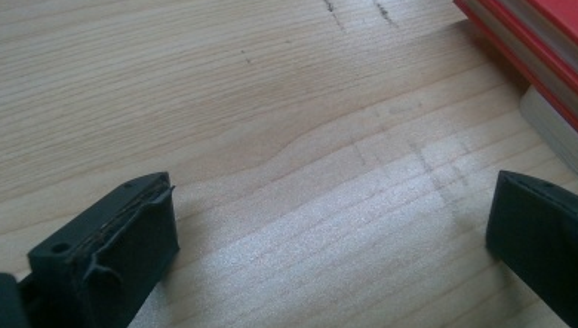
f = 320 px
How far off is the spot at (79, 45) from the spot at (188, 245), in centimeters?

~10.1 cm

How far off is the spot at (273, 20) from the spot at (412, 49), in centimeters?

~6.0 cm

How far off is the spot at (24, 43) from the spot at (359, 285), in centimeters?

~16.3 cm

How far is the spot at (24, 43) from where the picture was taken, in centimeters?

~13.7 cm

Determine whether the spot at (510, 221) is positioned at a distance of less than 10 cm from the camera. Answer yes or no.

yes

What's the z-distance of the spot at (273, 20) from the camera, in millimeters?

~139 mm

